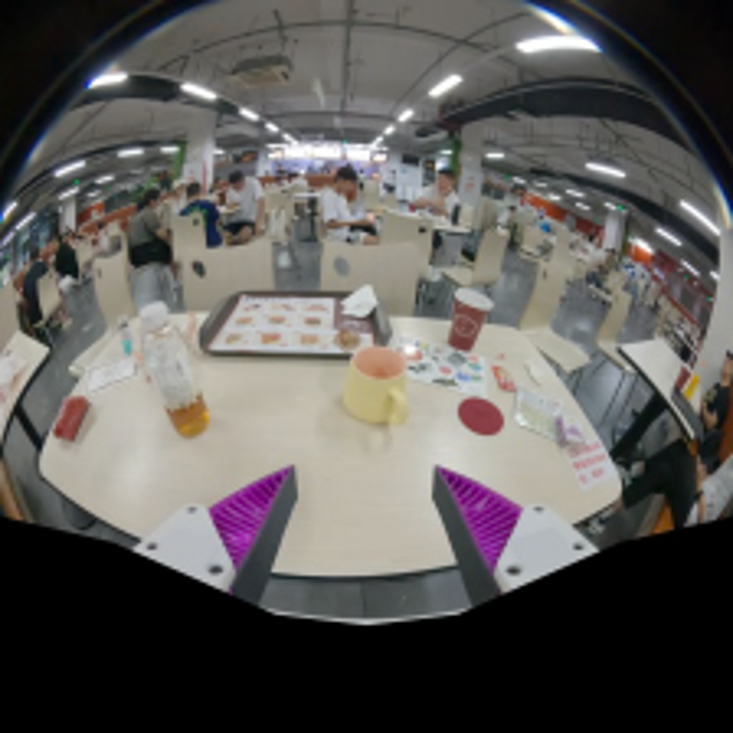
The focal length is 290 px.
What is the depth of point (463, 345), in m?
0.641
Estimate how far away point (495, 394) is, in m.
0.534
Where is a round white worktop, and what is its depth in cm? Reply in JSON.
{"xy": [312, 476], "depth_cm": 36.2}
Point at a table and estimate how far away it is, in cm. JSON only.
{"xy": [328, 492], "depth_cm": 34.5}
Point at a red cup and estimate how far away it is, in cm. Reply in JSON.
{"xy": [469, 319], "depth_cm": 59.3}
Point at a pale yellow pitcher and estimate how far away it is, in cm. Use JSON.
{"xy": [381, 384], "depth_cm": 40.1}
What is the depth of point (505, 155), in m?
5.653
